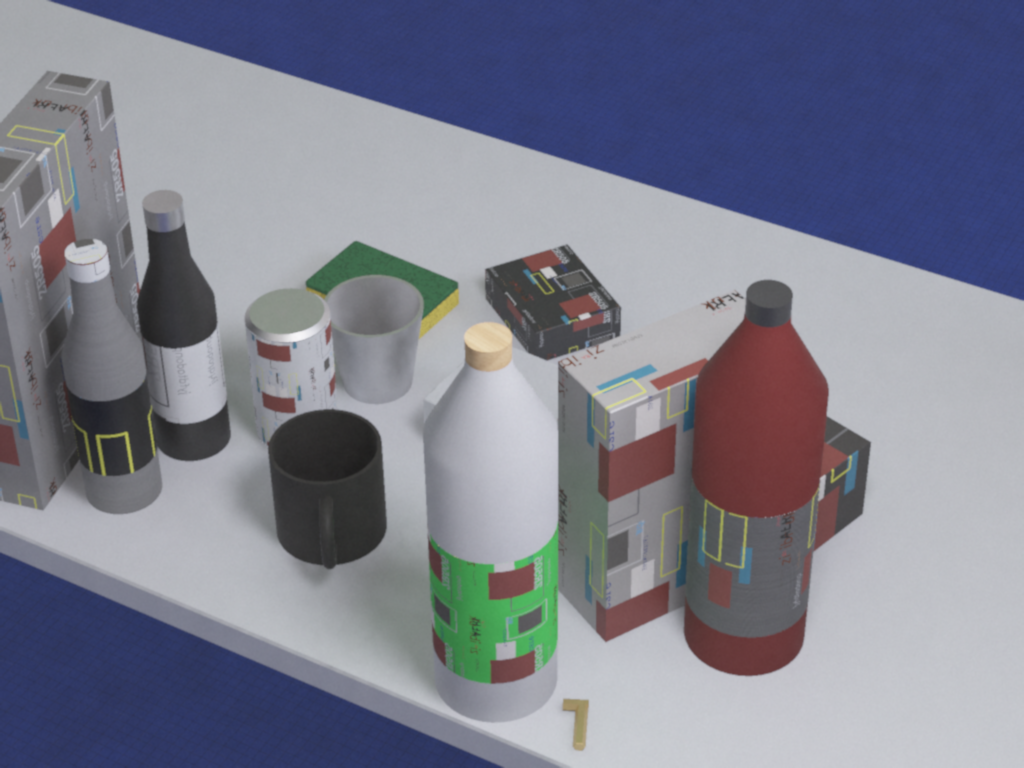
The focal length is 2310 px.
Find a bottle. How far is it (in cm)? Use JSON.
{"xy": [108, 390], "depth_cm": 170.9}
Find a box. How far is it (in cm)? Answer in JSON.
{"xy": [552, 303], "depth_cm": 193.1}
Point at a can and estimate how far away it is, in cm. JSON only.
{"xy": [289, 357], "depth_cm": 177.1}
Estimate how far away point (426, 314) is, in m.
1.942
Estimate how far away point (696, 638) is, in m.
1.655
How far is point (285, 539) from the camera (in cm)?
174.6
